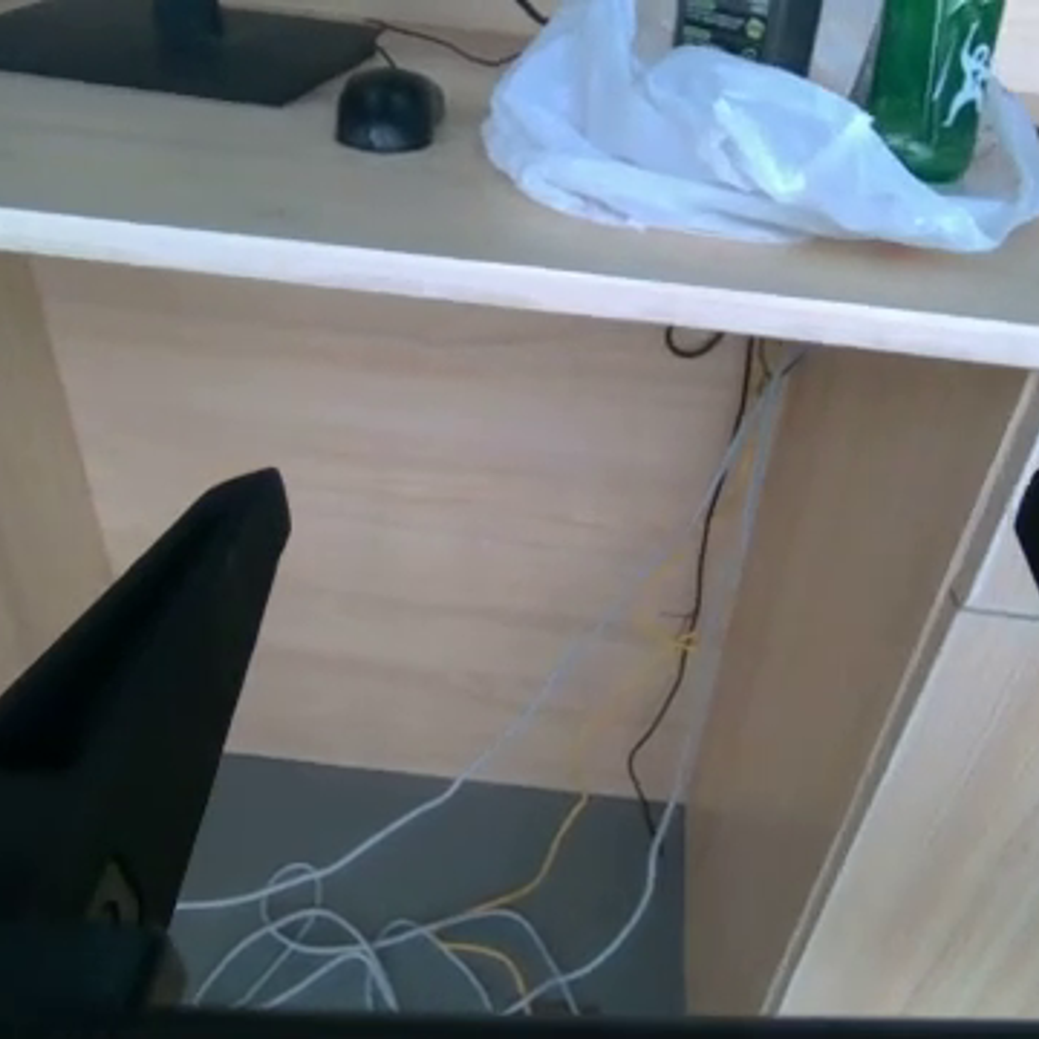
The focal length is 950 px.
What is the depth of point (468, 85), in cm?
59.0
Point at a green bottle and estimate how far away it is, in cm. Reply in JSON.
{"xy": [933, 47], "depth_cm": 43.0}
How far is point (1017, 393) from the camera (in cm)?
41.2
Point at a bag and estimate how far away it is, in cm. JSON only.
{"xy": [696, 142], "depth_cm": 38.2}
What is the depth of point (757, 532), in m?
0.91
